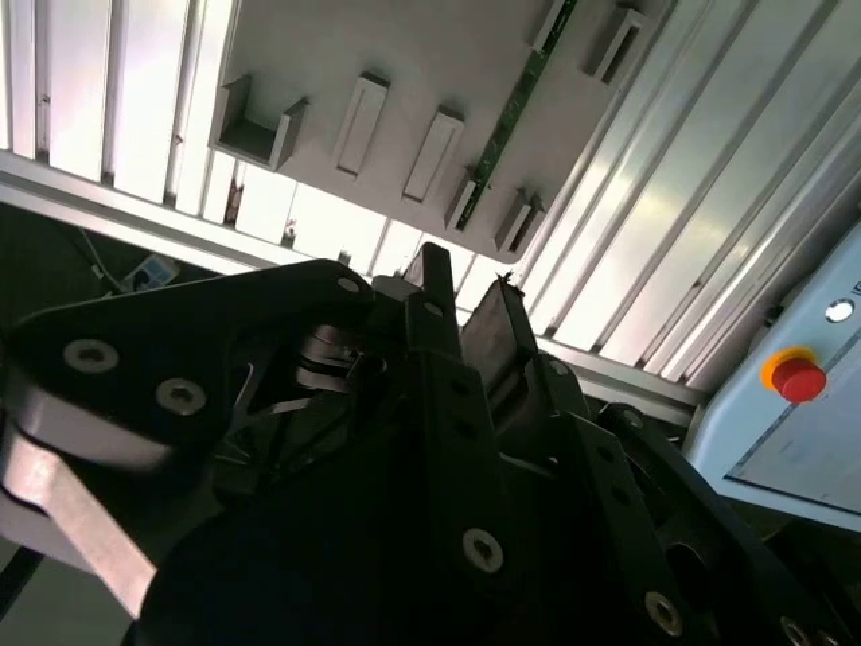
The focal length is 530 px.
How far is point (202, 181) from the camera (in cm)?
33.8
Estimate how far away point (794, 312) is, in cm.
34.0
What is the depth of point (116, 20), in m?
0.290
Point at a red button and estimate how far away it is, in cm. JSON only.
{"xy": [799, 380], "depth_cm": 34.0}
